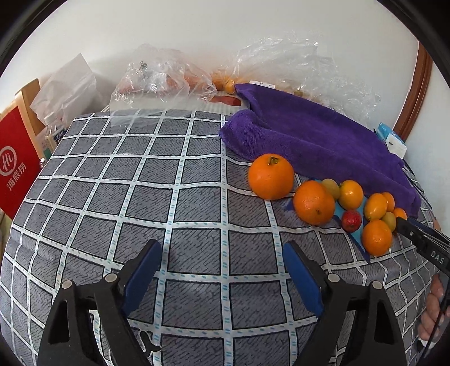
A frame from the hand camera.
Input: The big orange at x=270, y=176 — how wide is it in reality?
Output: Something like 4.1 centimetres.
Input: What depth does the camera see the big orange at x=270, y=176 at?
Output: Estimated at 13.4 centimetres.
